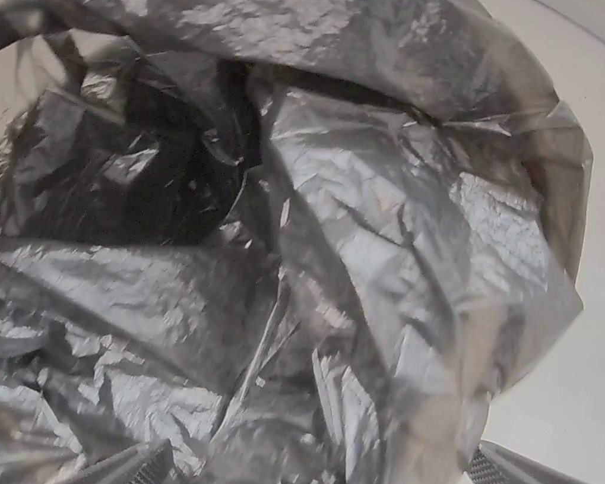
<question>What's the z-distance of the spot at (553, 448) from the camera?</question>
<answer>26.3 cm</answer>
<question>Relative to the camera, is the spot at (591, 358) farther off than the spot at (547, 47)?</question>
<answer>No</answer>
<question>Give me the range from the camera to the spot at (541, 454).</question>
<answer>26.3 cm</answer>
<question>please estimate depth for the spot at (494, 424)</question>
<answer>27.9 cm</answer>
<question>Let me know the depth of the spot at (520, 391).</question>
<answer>28.6 cm</answer>
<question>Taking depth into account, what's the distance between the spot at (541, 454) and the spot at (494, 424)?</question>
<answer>9.4 cm</answer>
